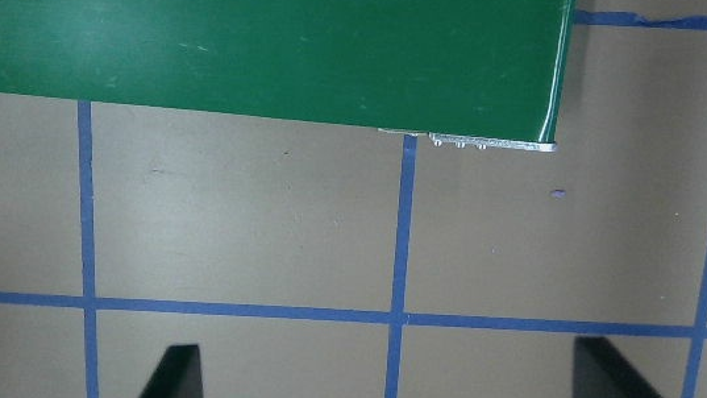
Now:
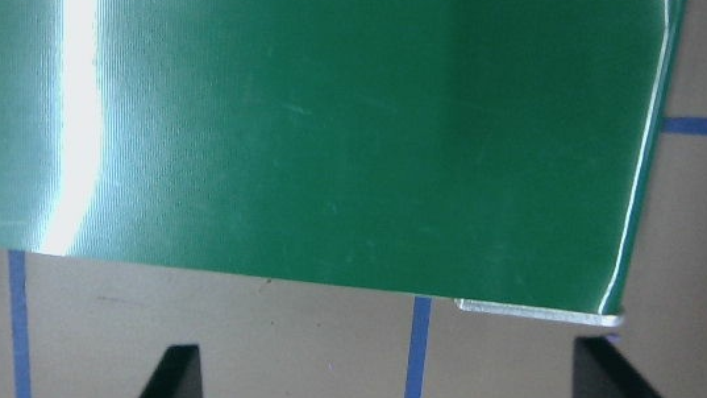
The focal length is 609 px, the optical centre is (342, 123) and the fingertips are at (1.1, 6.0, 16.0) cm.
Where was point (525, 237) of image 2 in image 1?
[477, 82]
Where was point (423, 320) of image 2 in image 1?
[409, 179]
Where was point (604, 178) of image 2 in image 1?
[534, 36]
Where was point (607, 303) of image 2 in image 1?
[545, 134]
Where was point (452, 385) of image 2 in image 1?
[433, 235]
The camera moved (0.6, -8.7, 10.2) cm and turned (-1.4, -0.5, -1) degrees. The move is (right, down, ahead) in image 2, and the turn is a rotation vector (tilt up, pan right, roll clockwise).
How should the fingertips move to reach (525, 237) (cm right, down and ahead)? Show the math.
Same point in image 1: (477, 82)
Lens distortion: small
Corrected for the turn = (477, 82) rotated by (1.4, 0.5, 1) degrees = (484, 69)
Shift in y = 69 - 237 = -168 px
Pixels from centre = 69 - 123 = -54 px
Depth = (focal length · move down - pixels from centre · move ahead) / shift = (609 · (-8.7) - (-54) · 10.2) / (-168) = (-5298.3 - (-550.8)) / (-168) = -4747.5 / (-168) = 28.3 cm
Right of the camera = (x - centre x) · depth / focal length = (525 - 342) · 28.3 / 609 = 8.5 cm
Down from the camera = (y - centre y) · depth / focal length = (237 - 123) · 28.3 / 609 = 5.3 cm
Offset = (right, down, depth) - fingertips = (8.5, 5.3, 28.3) - (1.1, 6.0, 16.0) = (7.4, -0.7, 12.3) cm
Between the fingers? no
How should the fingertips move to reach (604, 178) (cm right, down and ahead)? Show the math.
Same point in image 1: (534, 36)
Lens distortion: small
Corrected for the turn = (534, 36) rotated by (1.4, 0.5, 1) degrees = (542, 24)
Shift in y = 24 - 178 = -154 px
Pixels from centre = 24 - 123 = -99 px
Depth = (focal length · move down - pixels from centre · move ahead) / shift = (609 · (-8.7) - (-99) · 10.2) / (-154) = (-5298.3 - (-1009.8)) / (-154) = -4288.5 / (-154) = 27.8 cm
Right of the camera = (x - centre x) · depth / focal length = (604 - 342) · 27.8 / 609 = 12.0 cm
Down from the camera = (y - centre y) · depth / focal length = (178 - 123) · 27.8 / 609 = 2.5 cm
Offset = (right, down, depth) - fingertips = (12.0, 2.5, 27.8) - (1.1, 6.0, 16.0) = (10.9, -3.5, 11.8) cm
Between the fingers? no
